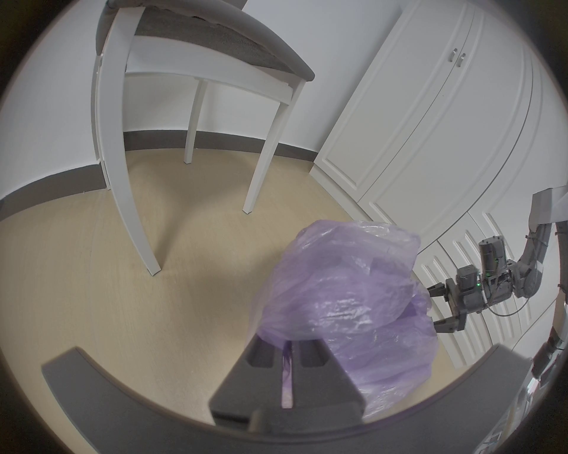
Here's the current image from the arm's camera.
pixel 356,171 depth (inches): 29
Distance (pixel 356,171, pixel 180,215) (inches): 32
pixel 203,235 range from camera (inches): 15
pixel 180,215 camera distance (inches): 16
pixel 338,113 distance to camera (inches): 37
